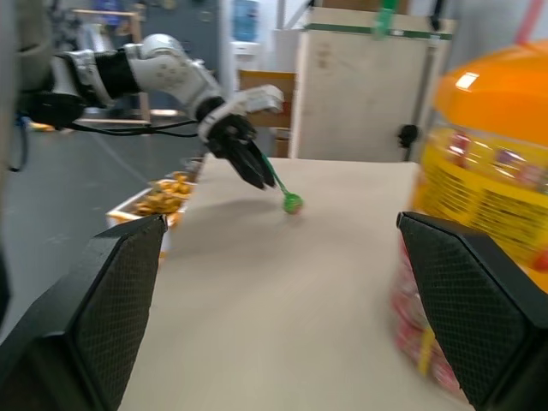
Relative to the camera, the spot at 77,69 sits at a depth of 39.1 cm.
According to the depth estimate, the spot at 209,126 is 42.5 cm from the camera.
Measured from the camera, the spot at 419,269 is 9.0 cm away.
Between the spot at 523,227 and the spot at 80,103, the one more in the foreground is the spot at 523,227.
